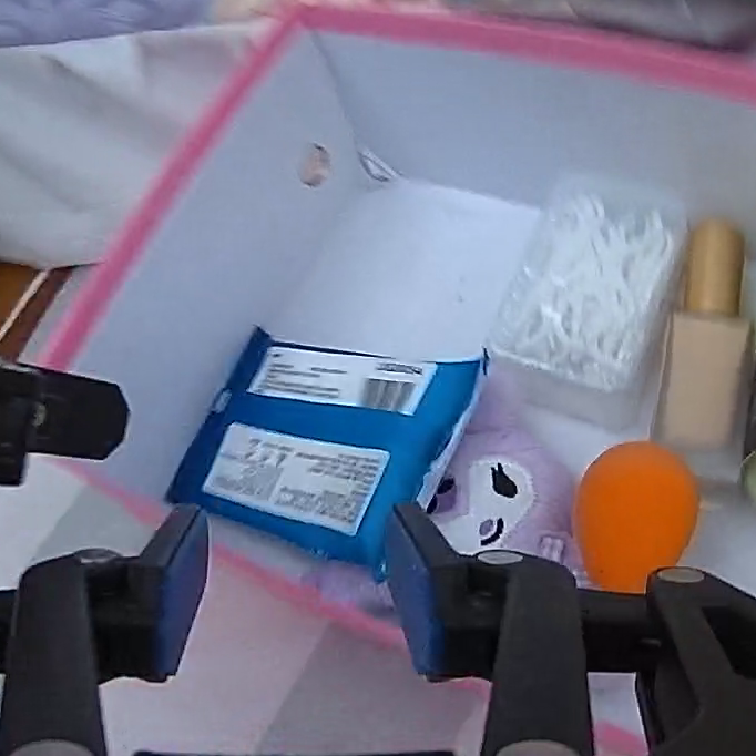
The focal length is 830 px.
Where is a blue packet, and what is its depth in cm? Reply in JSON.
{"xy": [326, 449], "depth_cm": 28.8}
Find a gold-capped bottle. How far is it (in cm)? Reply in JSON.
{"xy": [708, 349], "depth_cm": 26.4}
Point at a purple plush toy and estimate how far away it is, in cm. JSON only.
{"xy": [498, 488], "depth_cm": 26.3}
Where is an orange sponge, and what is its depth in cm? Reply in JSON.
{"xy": [636, 510], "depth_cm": 22.5}
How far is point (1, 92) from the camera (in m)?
0.39
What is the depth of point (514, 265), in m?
0.34
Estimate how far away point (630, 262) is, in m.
0.30
